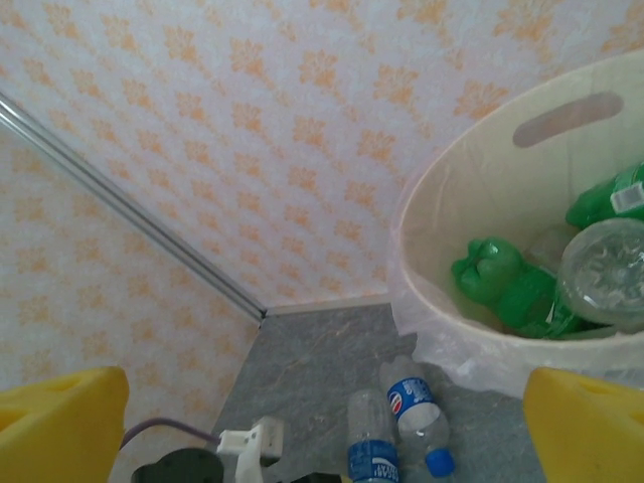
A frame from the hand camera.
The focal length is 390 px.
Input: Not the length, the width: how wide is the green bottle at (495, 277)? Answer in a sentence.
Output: I'd estimate 5.6 cm.
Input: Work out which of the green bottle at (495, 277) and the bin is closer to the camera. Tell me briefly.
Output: The green bottle, it seems.
